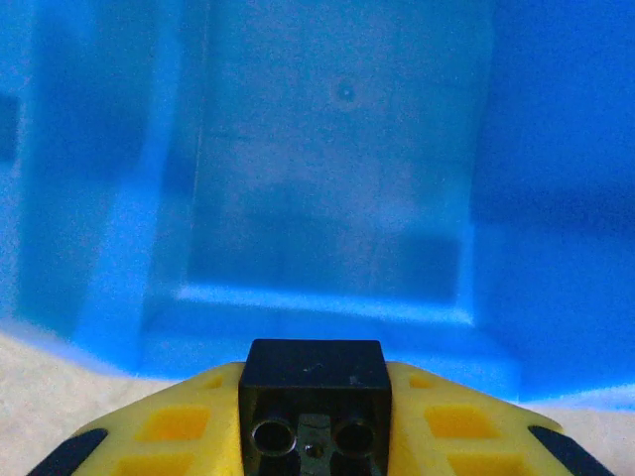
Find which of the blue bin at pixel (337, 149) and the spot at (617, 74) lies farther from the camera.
the blue bin at pixel (337, 149)
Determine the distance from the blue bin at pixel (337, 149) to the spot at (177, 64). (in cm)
7 cm
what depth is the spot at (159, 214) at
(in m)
0.13 m
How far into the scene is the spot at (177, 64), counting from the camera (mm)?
136 mm
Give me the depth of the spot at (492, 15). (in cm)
18 cm
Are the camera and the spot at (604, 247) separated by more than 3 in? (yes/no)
yes
